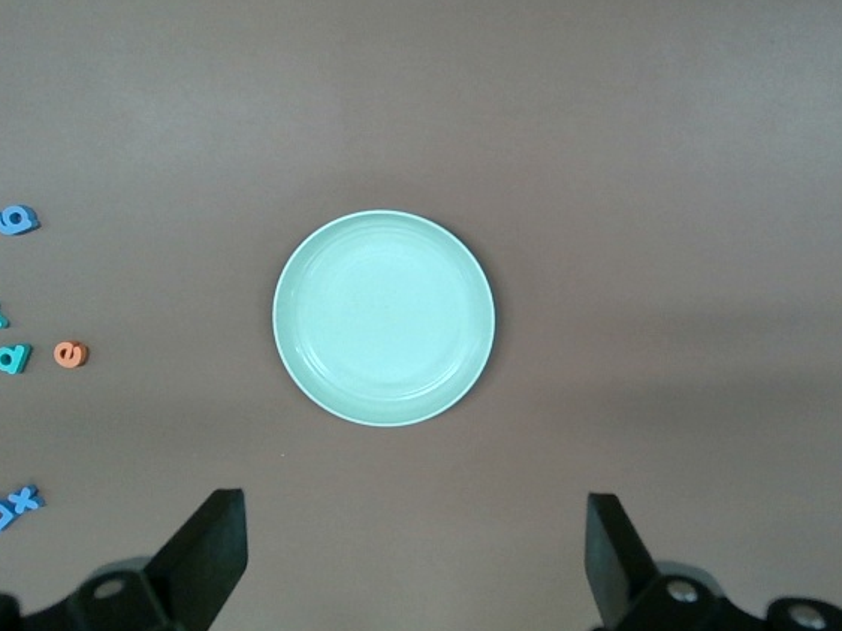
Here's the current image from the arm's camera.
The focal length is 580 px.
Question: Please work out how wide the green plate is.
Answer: 19.7cm

